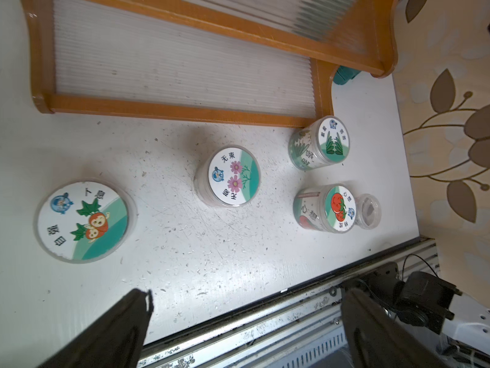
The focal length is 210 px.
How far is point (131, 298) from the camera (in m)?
0.09
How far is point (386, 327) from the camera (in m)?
0.07
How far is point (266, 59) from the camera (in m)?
0.43
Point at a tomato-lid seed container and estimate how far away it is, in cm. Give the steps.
Location: (324, 206)
Edge pixels: (294, 215), (355, 205)
Apparent size = sqrt((355 - 294)**2 + (215 - 205)**2) = 62 px
Physical size ~ 11.0 cm
Depth = focal length * physical size / apparent size = 210 * 11.0 / 62 = 37.3 cm
